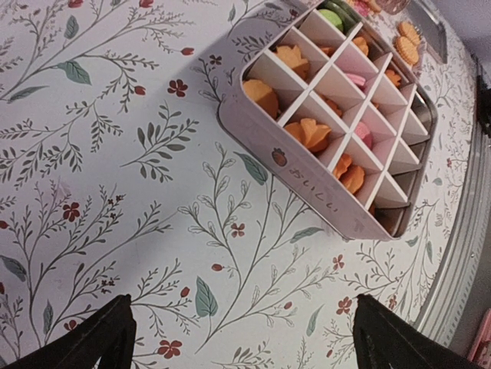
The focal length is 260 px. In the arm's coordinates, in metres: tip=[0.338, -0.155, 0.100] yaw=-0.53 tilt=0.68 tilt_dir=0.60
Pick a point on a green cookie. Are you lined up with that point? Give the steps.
Green cookie: at (333, 17)
Spot straight below the gripper: (201, 270)
Error right in the image ≈ 0.121 m
Error up in the image ≈ 0.242 m
Image right, in the arm's axes = (cos(yaw), sin(yaw)) = (cos(-0.53), sin(-0.53)) = (0.863, -0.506)
Image up, in the arm's axes = (-sin(yaw), cos(yaw)) = (0.506, 0.863)
Move = error right · image right + error up · image up = 0.121 · (0.863, -0.506) + 0.242 · (0.506, 0.863) = (0.227, 0.148) m
Target = tip + move = (0.338, -0.155) + (0.227, 0.148) = (0.565, -0.007) m
Distance to move = √(0.227² + 0.148²) = 0.271 m
Lined up (within 0.02 m)? 0.271 ≥ 0.02, so no
